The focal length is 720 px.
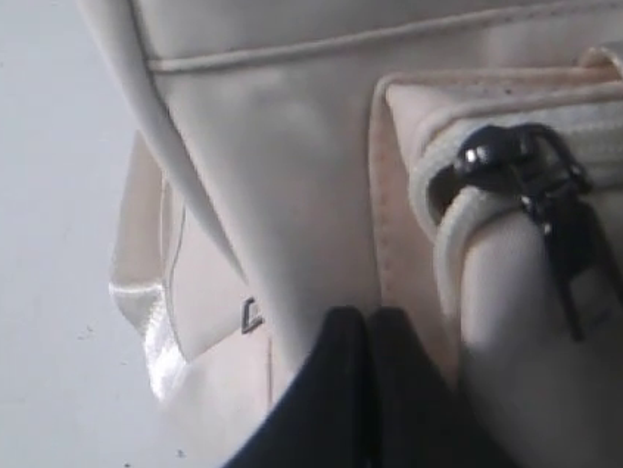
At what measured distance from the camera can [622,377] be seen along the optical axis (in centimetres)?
10.8

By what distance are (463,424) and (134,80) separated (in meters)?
0.07

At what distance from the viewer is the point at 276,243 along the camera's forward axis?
12.4 cm

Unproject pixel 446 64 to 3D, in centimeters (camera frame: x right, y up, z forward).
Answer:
(2.3, 2.9, 12.1)

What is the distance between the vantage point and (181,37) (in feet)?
0.38

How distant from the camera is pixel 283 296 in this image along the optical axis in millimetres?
126

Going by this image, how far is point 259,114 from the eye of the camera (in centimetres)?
11.9

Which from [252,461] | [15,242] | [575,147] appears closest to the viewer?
[252,461]

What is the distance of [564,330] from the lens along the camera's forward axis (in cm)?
10.7

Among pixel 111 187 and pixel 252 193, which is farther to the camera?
pixel 111 187

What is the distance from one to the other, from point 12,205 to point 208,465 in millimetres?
176

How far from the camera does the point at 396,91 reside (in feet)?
0.39

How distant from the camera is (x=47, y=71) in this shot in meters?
0.43

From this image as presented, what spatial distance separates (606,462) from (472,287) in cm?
3.2

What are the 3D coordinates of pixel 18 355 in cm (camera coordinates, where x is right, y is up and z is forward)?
(-11.3, -4.6, 29.7)

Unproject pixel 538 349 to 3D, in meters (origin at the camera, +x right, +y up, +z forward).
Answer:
(0.033, -0.017, 0.108)

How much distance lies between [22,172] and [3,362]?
111 millimetres

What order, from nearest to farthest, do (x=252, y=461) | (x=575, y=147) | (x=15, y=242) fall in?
(x=252, y=461) < (x=575, y=147) < (x=15, y=242)

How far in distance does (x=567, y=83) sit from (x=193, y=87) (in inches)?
2.45

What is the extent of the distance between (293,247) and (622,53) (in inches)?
2.44

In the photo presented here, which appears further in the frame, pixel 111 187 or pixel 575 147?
pixel 111 187

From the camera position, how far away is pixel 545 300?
0.11 m

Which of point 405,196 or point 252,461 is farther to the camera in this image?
point 405,196
